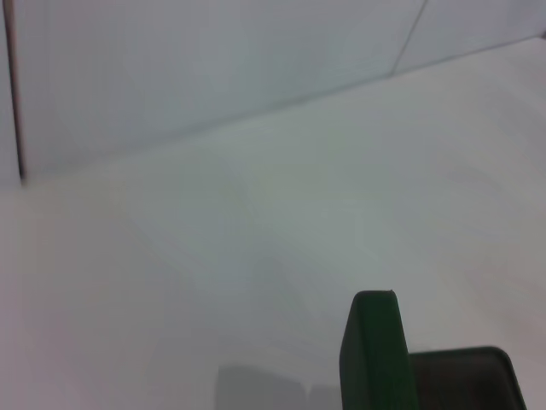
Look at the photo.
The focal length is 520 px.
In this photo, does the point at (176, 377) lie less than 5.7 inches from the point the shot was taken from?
no
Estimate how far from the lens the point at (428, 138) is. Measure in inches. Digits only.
19.6
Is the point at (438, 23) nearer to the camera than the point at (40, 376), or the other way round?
point at (40, 376)
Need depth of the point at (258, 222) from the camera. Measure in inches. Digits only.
14.3
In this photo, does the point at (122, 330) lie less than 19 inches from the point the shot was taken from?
yes
